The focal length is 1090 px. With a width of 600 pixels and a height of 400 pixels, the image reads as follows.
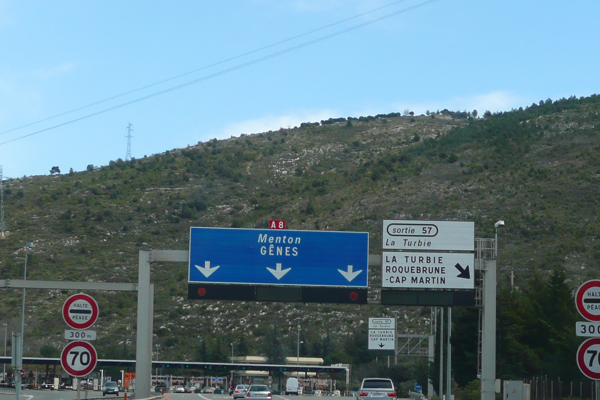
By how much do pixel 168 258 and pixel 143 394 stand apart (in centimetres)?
602

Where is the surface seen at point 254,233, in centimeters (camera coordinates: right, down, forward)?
(-198, 145, 4695)

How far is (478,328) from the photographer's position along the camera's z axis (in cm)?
5248

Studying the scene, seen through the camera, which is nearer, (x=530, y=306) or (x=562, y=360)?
(x=562, y=360)

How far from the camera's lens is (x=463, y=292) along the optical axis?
156 ft

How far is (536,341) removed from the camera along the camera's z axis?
67353mm

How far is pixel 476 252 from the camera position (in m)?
50.0

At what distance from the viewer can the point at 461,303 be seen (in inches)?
1870

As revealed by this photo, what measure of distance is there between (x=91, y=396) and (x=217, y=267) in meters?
33.6

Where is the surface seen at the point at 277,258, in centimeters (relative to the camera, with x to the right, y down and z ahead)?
(-97, 253, 4657)

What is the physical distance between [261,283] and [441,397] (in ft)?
97.6

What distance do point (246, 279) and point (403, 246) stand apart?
703 cm

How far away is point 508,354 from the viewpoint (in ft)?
232

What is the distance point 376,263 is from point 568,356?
11614 millimetres

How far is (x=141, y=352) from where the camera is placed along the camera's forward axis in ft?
158

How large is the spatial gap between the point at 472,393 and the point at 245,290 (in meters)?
25.8

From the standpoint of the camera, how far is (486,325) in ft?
155

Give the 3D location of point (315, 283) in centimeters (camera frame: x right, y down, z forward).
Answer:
(67, 358, 4644)

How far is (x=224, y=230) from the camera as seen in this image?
154 feet
